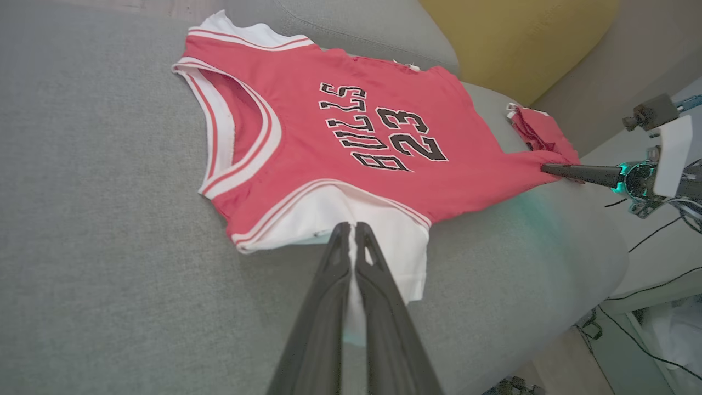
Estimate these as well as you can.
Question: Estimate the distance that separates the shirt near (307,159) and point (474,267). Measure in centimetres.
Answer: 20.9 cm

Question: How much distance separates the camera from the shirt near (307,159) in centimetres?
Answer: 24.0 cm

Question: Q: distance between point (128,244) and point (449,332) in centimetres?
Answer: 26.2 cm

Question: Checking: how far is point (82,177) from my camera right now in centimetres?
Answer: 17.6 cm

Question: Which is more close to camera, point (449,332) or point (128,244)?
Answer: point (128,244)

Question: Estimate the true distance between point (82,177) and point (303,267). Measure in centimetres.
Answer: 16.5 cm

Question: Estimate the camera's range to point (303,267). Measure in centimetres.
Answer: 20.8 cm

Question: Distance between point (398,87) and point (606,95) please
Measure in centimetres.
Answer: 79.2 cm

